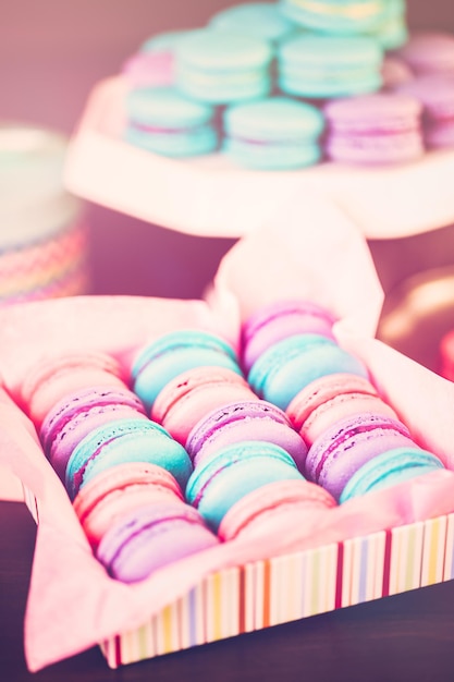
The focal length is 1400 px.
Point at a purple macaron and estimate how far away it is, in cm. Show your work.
Position in the image: (244, 430)
Endpoints: (191, 431), (293, 429)
Size in pixels = sqrt((293 - 191)^2 + (431 - 429)^2) = 102 px
Physical size: about 4.1 cm
Distance from the camera = focal length * physical size / size in pixels = 1400 * 4.1 / 102 = 56.3 cm
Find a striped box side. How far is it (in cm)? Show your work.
Position in the image: (363, 569)
Endpoints: (354, 604), (372, 534)
Size in pixels = sqrt((372 - 354)^2 + (604 - 534)^2) = 72 px
Physical size: about 2.6 cm
Distance from the camera = focal length * physical size / size in pixels = 1400 * 2.6 / 72 = 50.6 cm
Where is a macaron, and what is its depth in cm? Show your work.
Position in the image: (125, 451)
Endpoints: (69, 460), (181, 446)
Size in pixels = sqrt((181 - 69)^2 + (460 - 446)^2) = 113 px
Physical size: about 4.5 cm
Distance from the camera = focal length * physical size / size in pixels = 1400 * 4.5 / 113 = 55.8 cm
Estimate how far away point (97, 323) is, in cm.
65.5
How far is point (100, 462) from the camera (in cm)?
54.4
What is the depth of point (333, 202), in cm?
70.7
